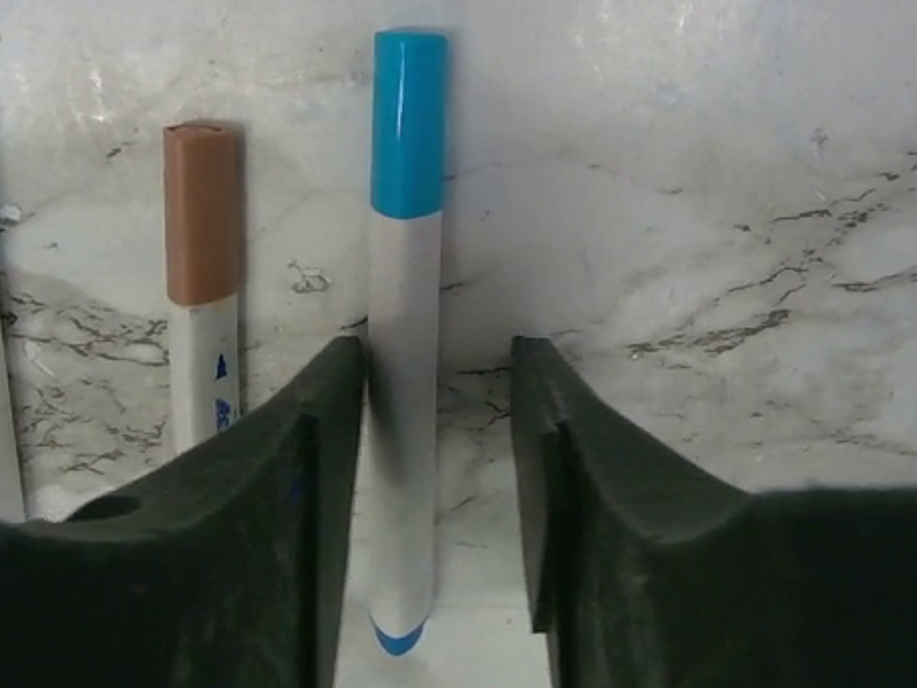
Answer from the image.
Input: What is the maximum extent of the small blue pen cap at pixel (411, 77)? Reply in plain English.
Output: Judging from the image, the small blue pen cap at pixel (411, 77) is about 0.031 m long.
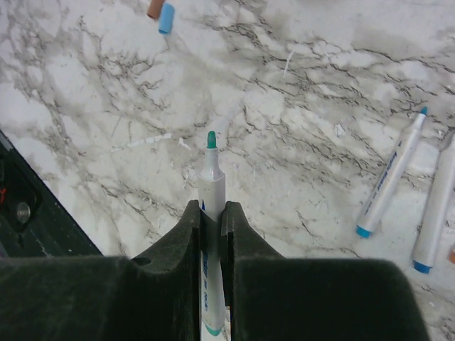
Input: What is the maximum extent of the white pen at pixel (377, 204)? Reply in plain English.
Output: Judging from the image, the white pen at pixel (377, 204) is about 0.111 m long.
